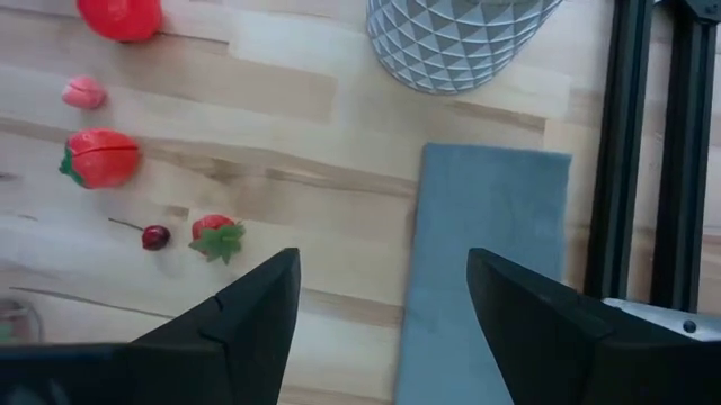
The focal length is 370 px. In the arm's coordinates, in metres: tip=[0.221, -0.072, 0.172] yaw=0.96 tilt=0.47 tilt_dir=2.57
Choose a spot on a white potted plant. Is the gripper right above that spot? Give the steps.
White potted plant: at (456, 39)
Going straight down, the gripper lands at: (376, 250)
Offset right in the picture ≈ 0.046 m
Offset up in the picture ≈ 0.129 m
Picture right, in the arm's axes = (cos(yaw), sin(yaw)) = (cos(0.96), sin(0.96)) = (0.574, 0.819)
Picture up, in the arm's axes = (-sin(yaw), cos(yaw)) = (-0.819, 0.574)
Move = offset right × picture right + offset up × picture up = 0.046 × (0.574, 0.819) + 0.129 × (-0.819, 0.574) = (-0.079, 0.112) m
New position = tip + move = (0.221, -0.072) + (-0.079, 0.112) = (0.142, 0.040) m
Distance to move = √((-0.079)² + 0.112²) = 0.137 m
Lined up (within 0.02 m)? 0.137 ≥ 0.02, so no
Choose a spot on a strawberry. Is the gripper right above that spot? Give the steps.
Strawberry: at (216, 237)
Going straight down, the gripper lands at: (376, 250)
Offset right in the picture ≈ -0.117 m
Offset up in the picture ≈ 0.010 m
Picture right, in the arm's axes = (cos(yaw), sin(yaw)) = (cos(0.96), sin(0.96)) = (0.574, 0.819)
Picture up, in the arm's axes = (-sin(yaw), cos(yaw)) = (-0.819, 0.574)
Move = offset right × picture right + offset up × picture up = -0.117 × (0.574, 0.819) + 0.010 × (-0.819, 0.574) = (-0.075, -0.090) m
New position = tip + move = (0.221, -0.072) + (-0.075, -0.090) = (0.146, -0.162) m
Distance to move = √((-0.075)² + (-0.090)²) = 0.117 m
Lined up (within 0.02 m)? 0.117 ≥ 0.02, so no
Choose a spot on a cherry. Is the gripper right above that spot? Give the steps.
Cherry: at (153, 237)
Going straight down, the gripper lands at: (376, 250)
Offset right in the picture ≈ -0.169 m
Offset up in the picture ≈ 0.009 m
Picture right, in the arm's axes = (cos(yaw), sin(yaw)) = (cos(0.96), sin(0.96)) = (0.574, 0.819)
Picture up, in the arm's axes = (-sin(yaw), cos(yaw)) = (-0.819, 0.574)
Move = offset right × picture right + offset up × picture up = -0.169 × (0.574, 0.819) + 0.009 × (-0.819, 0.574) = (-0.104, -0.133) m
New position = tip + move = (0.221, -0.072) + (-0.104, -0.133) = (0.117, -0.205) m
Distance to move = √((-0.104)² + (-0.133)²) = 0.169 m
Lined up (within 0.02 m)? 0.169 ≥ 0.02, so no
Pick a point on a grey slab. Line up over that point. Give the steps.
Grey slab: at (479, 208)
Going straight down, the gripper lands at: (376, 250)
Offset right in the picture ≈ 0.080 m
Offset up in the picture ≈ 0.033 m
Picture right, in the arm's axes = (cos(yaw), sin(yaw)) = (cos(0.96), sin(0.96)) = (0.574, 0.819)
Picture up, in the arm's axes = (-sin(yaw), cos(yaw)) = (-0.819, 0.574)
Move = offset right × picture right + offset up × picture up = 0.080 × (0.574, 0.819) + 0.033 × (-0.819, 0.574) = (0.019, 0.084) m
New position = tip + move = (0.221, -0.072) + (0.019, 0.084) = (0.240, 0.012) m
Distance to move = √(0.019² + 0.084²) = 0.086 m
Lined up already (within 0.02 m)? 0.086 ≥ 0.02, so no
